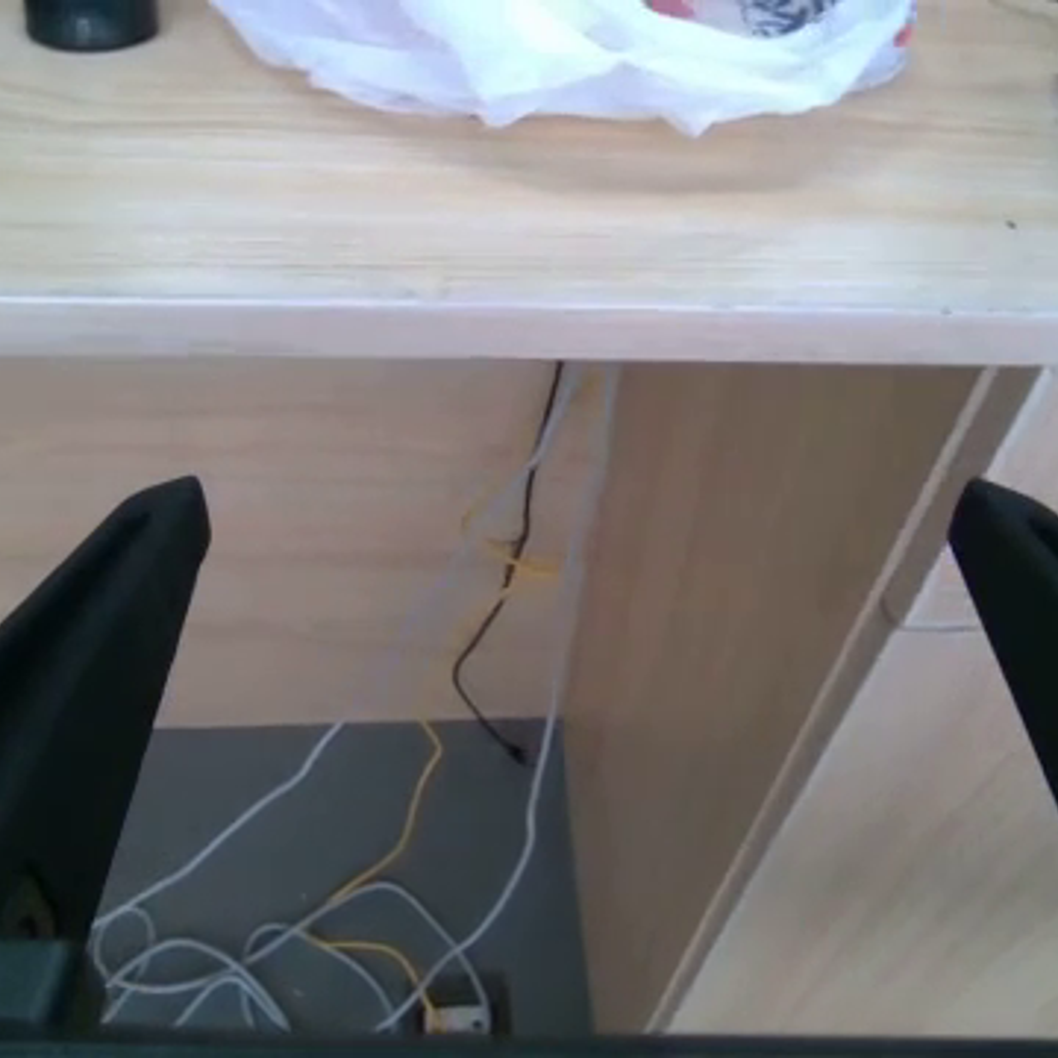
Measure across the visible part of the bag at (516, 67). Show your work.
True size ≈ 23.2 cm
Opposite edges: (280, 67), (900, 67)
Size in pixels = 900 − 280 = 620 px
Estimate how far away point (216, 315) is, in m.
0.270
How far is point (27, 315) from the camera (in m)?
0.265
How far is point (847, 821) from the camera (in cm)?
49.5
